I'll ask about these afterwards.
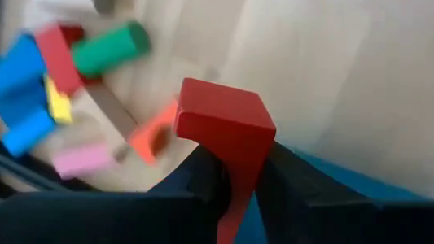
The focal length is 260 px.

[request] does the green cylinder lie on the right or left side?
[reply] left
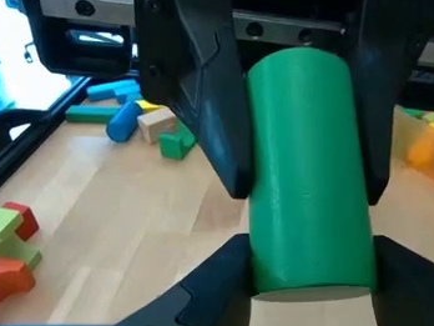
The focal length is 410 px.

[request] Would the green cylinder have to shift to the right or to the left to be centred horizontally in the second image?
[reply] left
